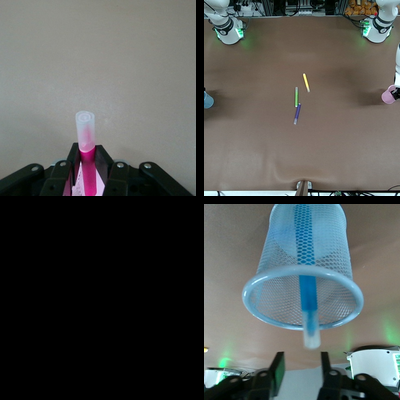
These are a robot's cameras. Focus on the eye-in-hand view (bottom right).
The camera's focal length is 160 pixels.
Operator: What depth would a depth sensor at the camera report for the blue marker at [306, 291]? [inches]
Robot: 5.6 inches
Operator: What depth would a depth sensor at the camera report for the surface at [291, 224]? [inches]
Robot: 4.7 inches
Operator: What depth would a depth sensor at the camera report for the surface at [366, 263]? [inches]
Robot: 8.0 inches
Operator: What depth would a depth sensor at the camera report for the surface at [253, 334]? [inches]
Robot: 18.4 inches
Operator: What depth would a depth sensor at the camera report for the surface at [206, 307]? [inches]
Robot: 13.5 inches
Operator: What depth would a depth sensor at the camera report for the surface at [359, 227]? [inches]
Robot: 6.3 inches
